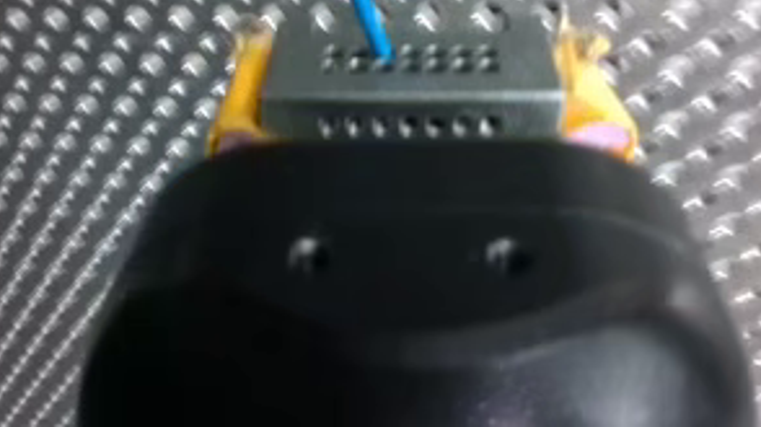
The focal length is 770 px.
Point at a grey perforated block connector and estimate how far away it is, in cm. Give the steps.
Position in the image: (467, 84)
Opposite edges: (267, 81), (557, 76)
Size in the image = √((557 - 267)² + (81 - 76)²) = 290 px
True size ≈ 4.6 cm
Distance = focal length · true size / size in the image = 770 · 4.6 / 290 = 12.2 cm
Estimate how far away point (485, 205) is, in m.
0.082
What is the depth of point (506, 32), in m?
0.134
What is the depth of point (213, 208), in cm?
8.3
